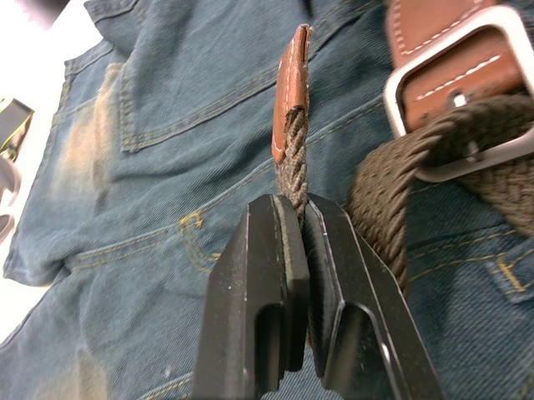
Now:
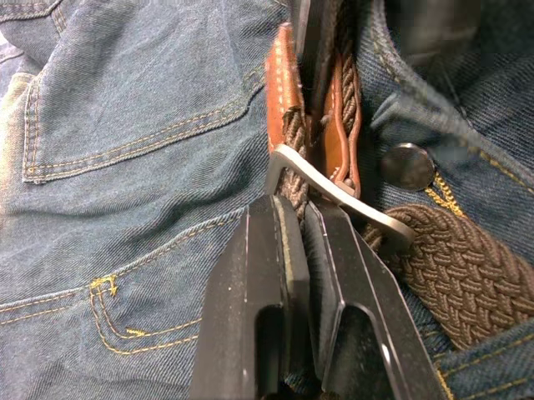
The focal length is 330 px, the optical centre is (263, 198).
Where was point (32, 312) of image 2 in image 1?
[136, 248]
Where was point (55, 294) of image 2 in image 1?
[152, 232]
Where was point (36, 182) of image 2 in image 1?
[131, 150]
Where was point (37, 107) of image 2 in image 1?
[128, 88]
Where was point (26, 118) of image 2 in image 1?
[120, 98]
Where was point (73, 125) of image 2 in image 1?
[157, 100]
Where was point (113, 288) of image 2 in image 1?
[199, 222]
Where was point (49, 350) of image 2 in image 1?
[153, 276]
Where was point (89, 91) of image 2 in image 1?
[168, 69]
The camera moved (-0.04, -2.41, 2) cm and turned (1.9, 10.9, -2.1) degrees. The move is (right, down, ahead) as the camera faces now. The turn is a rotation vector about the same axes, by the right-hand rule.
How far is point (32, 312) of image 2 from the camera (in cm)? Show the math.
Match in image 1: (136, 248)
Lens distortion: small
Corrected for the turn = (136, 248) rotated by (-1.9, -10.9, 2.1) degrees = (54, 258)
Parallax in y = 258 - 312 = -54 px
Pixels from centre = 258 - 198 = 60 px
Depth = (focal length * move down - pixels from centre * move ahead) / parallax = (330 * (-2.41) - 60 * 2) / (-54) = (-795.3 - 120) / (-54) = -915.3 / (-54) = 16.9 cm
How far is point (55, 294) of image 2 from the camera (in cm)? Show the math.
Match in image 1: (152, 232)
Lens distortion: small
Corrected for the turn = (152, 232) rotated by (-1.9, -10.9, 2.1) degrees = (74, 241)
Parallax in y = 241 - 294 = -53 px
Pixels from centre = 241 - 198 = 43 px
Depth = (focal length * move down - pixels from centre * move ahead) / parallax = (330 * (-2.41) - 43 * 2) / (-53) = (-795.3 - 86) / (-53) = -881.3 / (-53) = 16.6 cm
